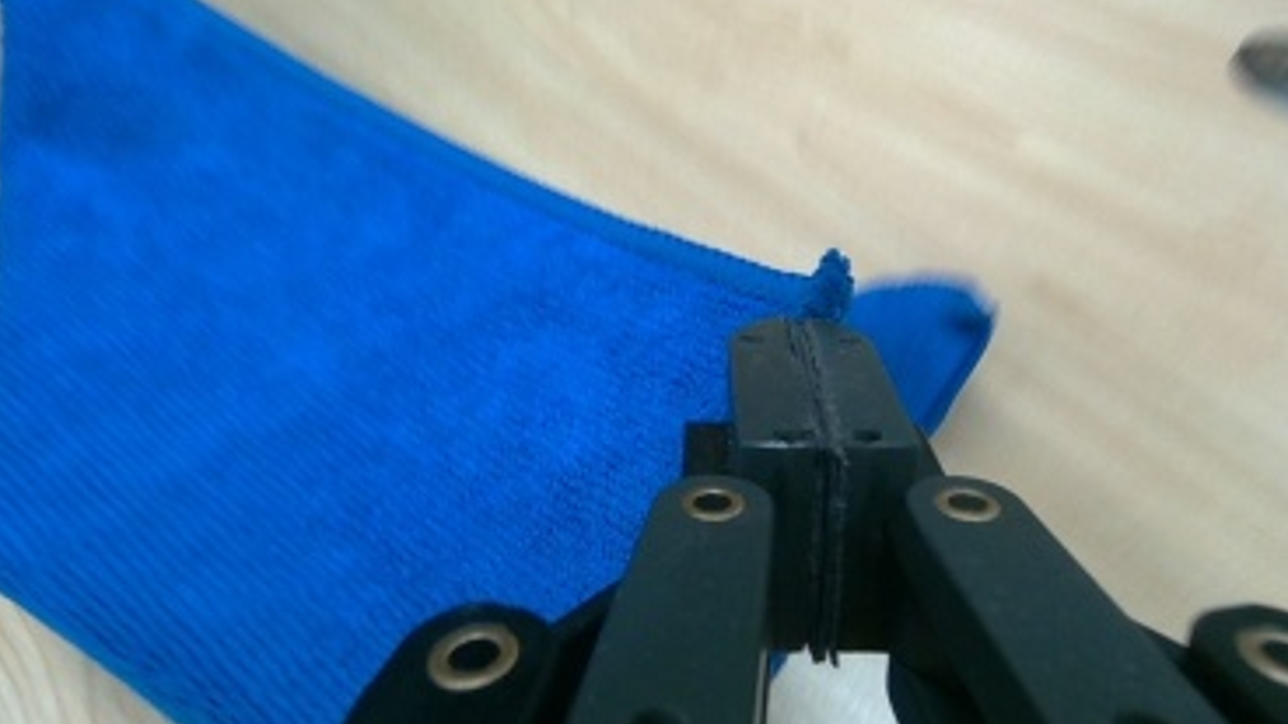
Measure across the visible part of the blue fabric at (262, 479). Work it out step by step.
Real size ≈ 17.7 cm
Edges: (164, 708), (415, 127)
Size in the image = √((415 − 164)² + (708 − 127)²) = 633 px
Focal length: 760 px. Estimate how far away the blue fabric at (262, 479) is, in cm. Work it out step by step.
Distance = focal length × real size ÷ size in the image = 760 × 17.7 ÷ 633 = 21.3 cm
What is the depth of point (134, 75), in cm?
25.6
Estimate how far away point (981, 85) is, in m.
0.278
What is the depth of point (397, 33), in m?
0.297
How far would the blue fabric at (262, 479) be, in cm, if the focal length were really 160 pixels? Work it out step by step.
Distance = focal length × real size ÷ size in the image = 160 × 17.7 ÷ 633 = 4.5 cm
